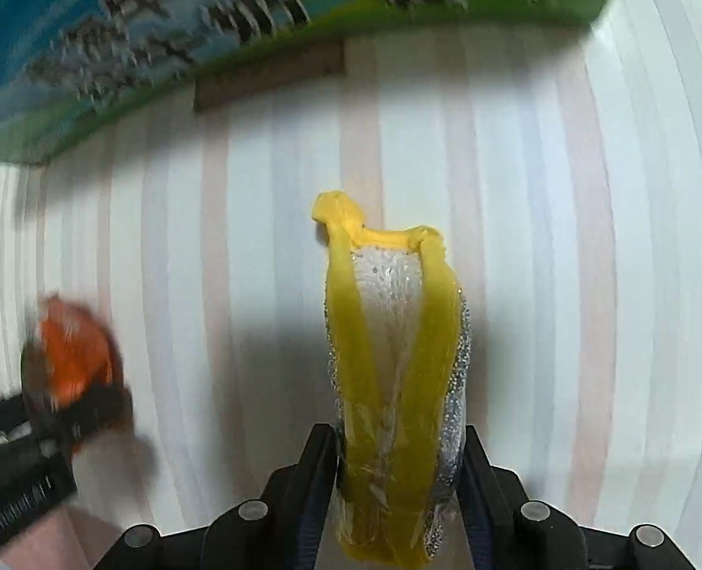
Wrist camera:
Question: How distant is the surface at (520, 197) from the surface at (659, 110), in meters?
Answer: ~0.069 m

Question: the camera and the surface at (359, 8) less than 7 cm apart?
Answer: nope

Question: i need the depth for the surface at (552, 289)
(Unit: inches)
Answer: ~4.4 in

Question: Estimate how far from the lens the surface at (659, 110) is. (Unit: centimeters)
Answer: ~9.9 cm

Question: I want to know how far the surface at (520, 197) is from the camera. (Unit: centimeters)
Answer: ~11.5 cm

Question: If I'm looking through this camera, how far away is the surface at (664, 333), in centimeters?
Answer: ~10.1 cm

